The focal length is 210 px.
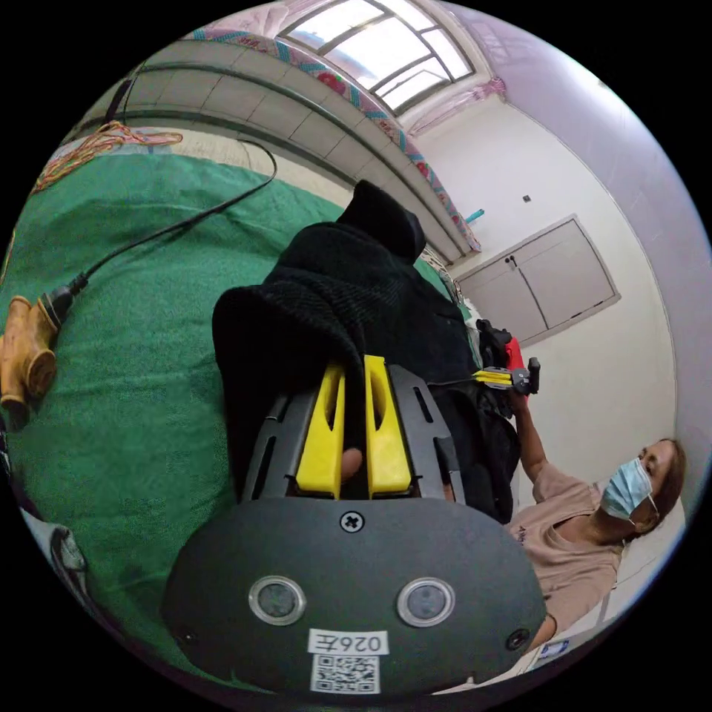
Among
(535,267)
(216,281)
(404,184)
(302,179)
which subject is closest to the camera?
(216,281)

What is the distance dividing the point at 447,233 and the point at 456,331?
1.954 m

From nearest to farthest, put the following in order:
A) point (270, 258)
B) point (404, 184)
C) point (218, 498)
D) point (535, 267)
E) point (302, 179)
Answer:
point (218, 498) < point (270, 258) < point (302, 179) < point (404, 184) < point (535, 267)

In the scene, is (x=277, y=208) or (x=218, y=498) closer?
(x=218, y=498)

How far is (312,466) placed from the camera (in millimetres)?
67

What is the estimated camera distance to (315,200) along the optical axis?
1.217ft

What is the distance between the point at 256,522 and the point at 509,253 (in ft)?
10.961

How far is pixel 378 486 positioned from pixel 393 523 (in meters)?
0.017

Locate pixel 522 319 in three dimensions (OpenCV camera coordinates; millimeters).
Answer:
(2154, -580, 2228)

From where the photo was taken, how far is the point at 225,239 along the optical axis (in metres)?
0.212

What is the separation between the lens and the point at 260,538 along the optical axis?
0.040m

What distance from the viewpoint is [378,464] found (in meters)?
0.068

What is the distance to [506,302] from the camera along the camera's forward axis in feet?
7.643

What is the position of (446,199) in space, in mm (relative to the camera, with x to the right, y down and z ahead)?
(755, -1426, 1394)

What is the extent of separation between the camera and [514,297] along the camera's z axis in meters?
2.256

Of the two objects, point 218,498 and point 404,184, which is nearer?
point 218,498

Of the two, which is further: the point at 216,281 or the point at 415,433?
the point at 216,281

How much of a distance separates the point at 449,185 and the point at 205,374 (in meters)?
3.868

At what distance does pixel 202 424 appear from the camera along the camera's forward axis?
13.5 cm

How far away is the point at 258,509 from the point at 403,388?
78 millimetres

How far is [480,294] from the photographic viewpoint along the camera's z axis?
254.0 centimetres

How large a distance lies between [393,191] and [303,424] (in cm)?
174.4

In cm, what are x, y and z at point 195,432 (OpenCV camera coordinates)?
(-12.9, 5.4, 12.9)
